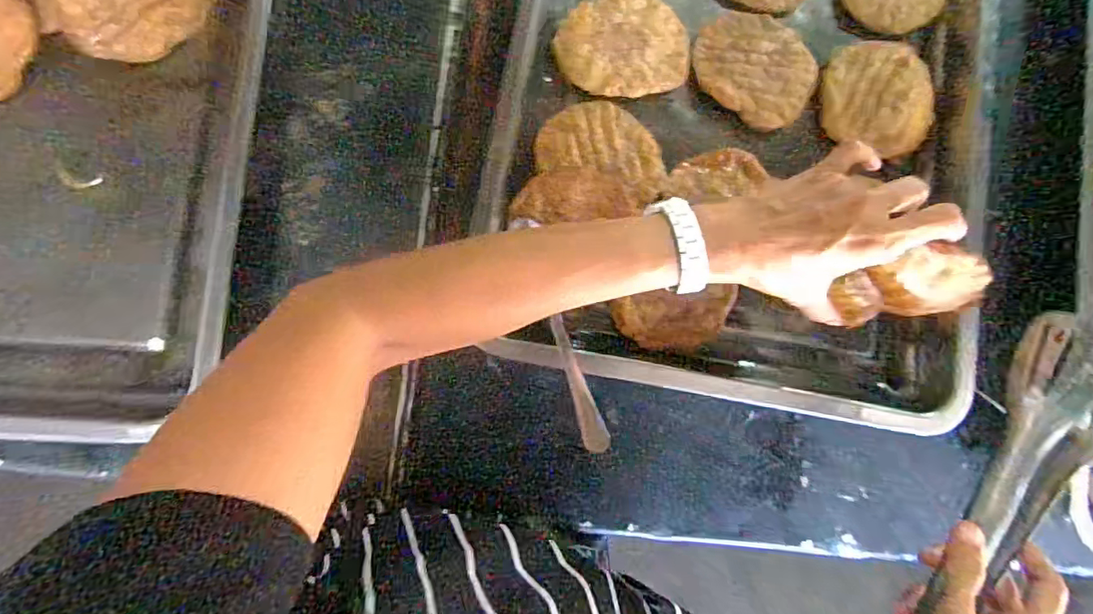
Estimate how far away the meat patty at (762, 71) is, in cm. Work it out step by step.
Endpoints: (700, 28), (804, 110)
Actual size ≈ 11.5 cm
Size in pixels = √((804 - 700)² + (110 - 28)²) = 132 px
Focal length ≈ 550 px
Distance from the camera = focal length × actual size / size in pixels = 550 × 11.5 / 132 = 47.9 cm
